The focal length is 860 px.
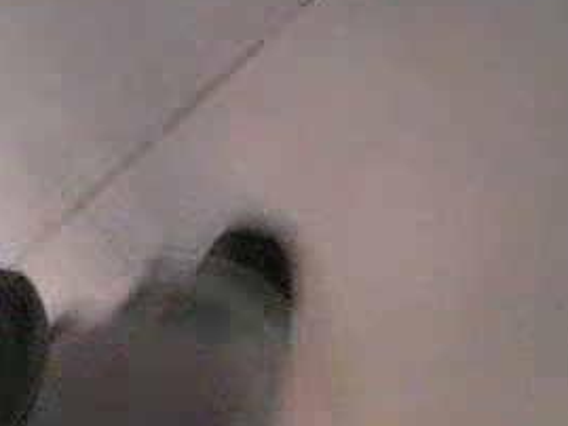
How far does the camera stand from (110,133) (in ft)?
1.996

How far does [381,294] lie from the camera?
597 mm

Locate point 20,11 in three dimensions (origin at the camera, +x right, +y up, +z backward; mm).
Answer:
(-188, 143, -606)

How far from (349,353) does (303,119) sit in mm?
167

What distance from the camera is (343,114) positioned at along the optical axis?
59.7 cm

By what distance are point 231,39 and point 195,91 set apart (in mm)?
45

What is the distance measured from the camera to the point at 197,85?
1.981ft

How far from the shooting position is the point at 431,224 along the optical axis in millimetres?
596

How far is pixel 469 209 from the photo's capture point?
595 mm

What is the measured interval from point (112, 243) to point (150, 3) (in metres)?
0.172

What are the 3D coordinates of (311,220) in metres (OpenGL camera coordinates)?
(0.019, -0.006, -0.594)

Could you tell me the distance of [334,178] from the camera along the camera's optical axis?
0.597 m

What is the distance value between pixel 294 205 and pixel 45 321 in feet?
1.613

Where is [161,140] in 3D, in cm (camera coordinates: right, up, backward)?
(-8.7, 5.1, -60.6)

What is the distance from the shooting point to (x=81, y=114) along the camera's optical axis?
60.8 cm

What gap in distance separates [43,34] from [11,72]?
0.036 m

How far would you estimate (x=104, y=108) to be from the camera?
23.91 inches

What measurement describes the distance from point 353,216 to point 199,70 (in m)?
0.149
